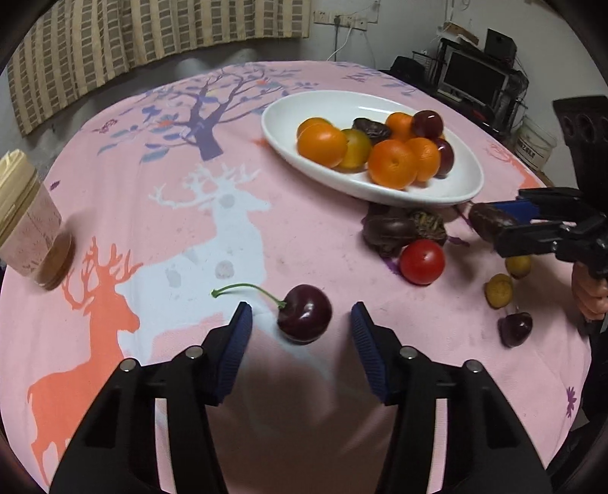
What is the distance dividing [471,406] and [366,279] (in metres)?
0.107

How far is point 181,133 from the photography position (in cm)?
26.2

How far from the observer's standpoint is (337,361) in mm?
115

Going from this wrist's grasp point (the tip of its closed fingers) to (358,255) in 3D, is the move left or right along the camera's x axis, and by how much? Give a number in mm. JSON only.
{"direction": "right", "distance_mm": 40}

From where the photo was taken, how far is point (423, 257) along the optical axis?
0.132m

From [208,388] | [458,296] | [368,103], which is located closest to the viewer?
[208,388]

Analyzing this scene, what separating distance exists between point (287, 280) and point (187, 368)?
0.286 feet

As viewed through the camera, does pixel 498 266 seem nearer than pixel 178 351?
No

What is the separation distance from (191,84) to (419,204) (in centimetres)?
58.3

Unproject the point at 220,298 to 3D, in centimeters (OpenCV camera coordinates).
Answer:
(-4.9, 2.9, 13.4)

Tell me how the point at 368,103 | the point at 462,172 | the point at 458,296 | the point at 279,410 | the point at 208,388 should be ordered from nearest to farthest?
the point at 208,388 → the point at 279,410 → the point at 458,296 → the point at 462,172 → the point at 368,103

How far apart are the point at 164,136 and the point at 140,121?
0.130m

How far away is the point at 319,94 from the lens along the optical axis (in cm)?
28.2

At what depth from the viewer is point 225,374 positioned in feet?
0.243

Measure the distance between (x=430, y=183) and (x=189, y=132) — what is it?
0.304 m

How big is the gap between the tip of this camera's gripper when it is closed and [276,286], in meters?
0.022

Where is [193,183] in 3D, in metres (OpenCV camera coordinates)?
(-0.101, -0.063, 0.197)

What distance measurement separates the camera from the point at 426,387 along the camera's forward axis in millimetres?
56

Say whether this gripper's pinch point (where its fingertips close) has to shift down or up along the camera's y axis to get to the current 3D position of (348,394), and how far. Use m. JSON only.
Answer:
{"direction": "down", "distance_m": 0.040}

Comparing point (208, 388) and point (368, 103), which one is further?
point (368, 103)

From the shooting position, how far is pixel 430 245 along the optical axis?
0.135 m

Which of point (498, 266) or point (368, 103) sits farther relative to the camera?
point (368, 103)

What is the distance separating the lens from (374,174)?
0.180 metres

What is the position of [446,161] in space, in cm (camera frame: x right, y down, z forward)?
(15.0, -9.1, 19.5)

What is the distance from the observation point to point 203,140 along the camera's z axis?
0.809ft

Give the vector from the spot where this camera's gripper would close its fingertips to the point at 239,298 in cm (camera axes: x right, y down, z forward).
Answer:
(-3.7, -0.6, 0.4)

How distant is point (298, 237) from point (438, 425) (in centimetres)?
15.6
